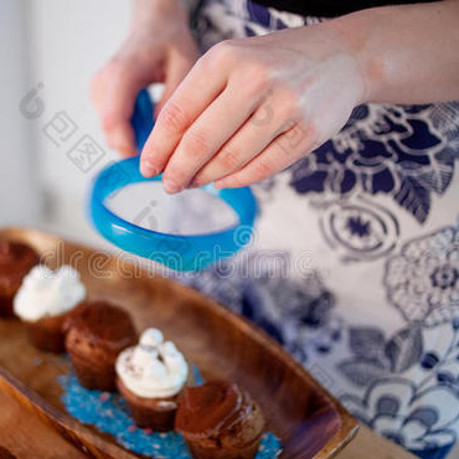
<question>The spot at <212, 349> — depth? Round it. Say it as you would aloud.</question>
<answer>Nineteen inches</answer>
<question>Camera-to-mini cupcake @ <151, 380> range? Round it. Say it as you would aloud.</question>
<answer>Seventeen inches</answer>
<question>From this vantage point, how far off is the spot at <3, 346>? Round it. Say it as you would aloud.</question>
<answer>Twenty inches</answer>
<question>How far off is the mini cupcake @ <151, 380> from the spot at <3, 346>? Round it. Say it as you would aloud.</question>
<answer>Five inches</answer>
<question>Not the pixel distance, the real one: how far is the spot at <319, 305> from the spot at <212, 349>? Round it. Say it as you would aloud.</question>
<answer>Three inches</answer>
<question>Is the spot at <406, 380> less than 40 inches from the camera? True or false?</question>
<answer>True</answer>
